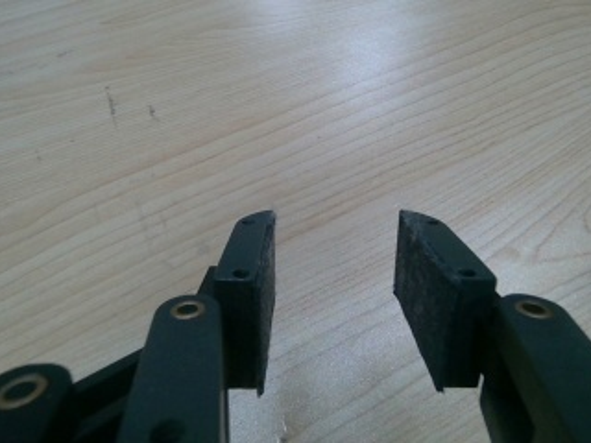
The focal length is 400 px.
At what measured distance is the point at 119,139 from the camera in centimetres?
21.4

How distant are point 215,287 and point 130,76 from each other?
21.6 cm

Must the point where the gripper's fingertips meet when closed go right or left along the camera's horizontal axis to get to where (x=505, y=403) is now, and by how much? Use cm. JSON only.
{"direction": "right", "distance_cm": 2.5}

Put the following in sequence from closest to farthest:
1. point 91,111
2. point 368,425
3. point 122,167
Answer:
point 368,425 → point 122,167 → point 91,111

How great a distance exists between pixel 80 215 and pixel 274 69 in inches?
5.35

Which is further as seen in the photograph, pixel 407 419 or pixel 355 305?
pixel 355 305

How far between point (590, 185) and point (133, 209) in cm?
20.6

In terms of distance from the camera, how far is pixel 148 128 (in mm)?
217

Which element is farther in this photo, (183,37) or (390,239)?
(183,37)

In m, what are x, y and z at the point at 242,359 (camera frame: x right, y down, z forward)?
(-0.011, 0.028, 0.080)

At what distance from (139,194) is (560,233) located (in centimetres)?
18.6

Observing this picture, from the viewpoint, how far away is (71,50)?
268 millimetres

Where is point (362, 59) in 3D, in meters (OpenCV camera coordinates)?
(0.040, -0.097, 0.240)

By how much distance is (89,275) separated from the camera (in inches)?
6.55

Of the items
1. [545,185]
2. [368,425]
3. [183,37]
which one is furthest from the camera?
[183,37]

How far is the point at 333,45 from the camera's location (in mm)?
252

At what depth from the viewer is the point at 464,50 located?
23.9 cm

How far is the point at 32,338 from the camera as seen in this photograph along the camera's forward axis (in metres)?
0.152

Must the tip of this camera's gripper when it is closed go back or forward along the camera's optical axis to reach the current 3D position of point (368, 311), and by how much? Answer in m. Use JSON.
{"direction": "forward", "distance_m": 0.038}

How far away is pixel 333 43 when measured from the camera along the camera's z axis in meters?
0.253

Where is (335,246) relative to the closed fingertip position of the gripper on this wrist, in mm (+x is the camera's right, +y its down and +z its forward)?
(7, 8, 55)

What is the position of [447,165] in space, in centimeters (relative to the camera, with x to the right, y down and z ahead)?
(7.2, -2.7, 18.9)

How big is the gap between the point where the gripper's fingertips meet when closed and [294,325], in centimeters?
5.3

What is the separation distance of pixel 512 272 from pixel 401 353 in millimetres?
56

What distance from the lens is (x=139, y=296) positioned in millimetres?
159

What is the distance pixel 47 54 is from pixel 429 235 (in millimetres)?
290

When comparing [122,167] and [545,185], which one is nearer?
[545,185]
